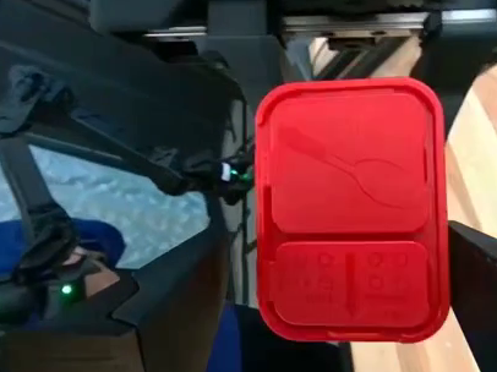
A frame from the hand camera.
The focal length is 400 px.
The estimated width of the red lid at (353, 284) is 45 millimeters.
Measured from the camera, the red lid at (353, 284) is 94 millimeters away.
